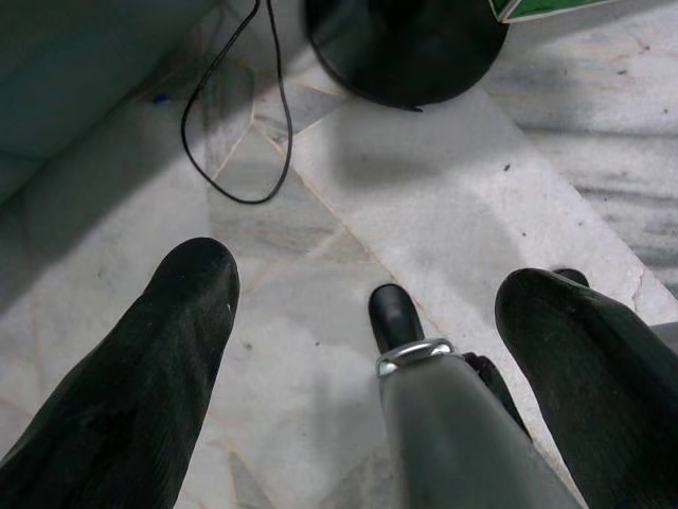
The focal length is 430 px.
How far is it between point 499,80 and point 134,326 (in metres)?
0.675

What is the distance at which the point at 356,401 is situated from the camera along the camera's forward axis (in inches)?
24.90

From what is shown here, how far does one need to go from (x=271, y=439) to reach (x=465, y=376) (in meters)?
0.484

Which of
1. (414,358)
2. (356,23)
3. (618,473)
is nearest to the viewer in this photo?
(618,473)

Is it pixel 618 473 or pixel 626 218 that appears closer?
pixel 618 473

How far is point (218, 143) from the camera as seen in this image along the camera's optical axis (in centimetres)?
63.9

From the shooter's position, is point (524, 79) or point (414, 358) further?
point (524, 79)

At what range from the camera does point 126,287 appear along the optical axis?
0.647 metres

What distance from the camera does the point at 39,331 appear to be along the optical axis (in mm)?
652

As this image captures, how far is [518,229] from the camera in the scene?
2.073 feet

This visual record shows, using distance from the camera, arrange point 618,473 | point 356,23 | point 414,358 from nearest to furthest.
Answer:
point 618,473, point 414,358, point 356,23

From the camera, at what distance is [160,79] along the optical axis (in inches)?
25.03

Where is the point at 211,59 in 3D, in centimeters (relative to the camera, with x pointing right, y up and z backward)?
(-19.4, 28.9, -63.3)

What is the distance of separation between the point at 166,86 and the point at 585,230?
25.86 inches

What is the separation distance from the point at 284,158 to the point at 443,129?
23.8 centimetres

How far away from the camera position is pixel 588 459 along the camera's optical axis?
70 mm

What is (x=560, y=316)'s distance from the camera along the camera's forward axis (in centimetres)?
8.0

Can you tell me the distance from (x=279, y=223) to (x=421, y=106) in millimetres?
270

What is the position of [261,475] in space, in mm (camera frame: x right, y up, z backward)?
(-120, -325, -632)

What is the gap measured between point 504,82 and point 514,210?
0.621ft

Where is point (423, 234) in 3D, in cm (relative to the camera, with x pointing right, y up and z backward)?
(11.9, 3.0, -63.3)

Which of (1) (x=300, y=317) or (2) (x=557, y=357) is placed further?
(1) (x=300, y=317)

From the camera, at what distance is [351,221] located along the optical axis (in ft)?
2.084
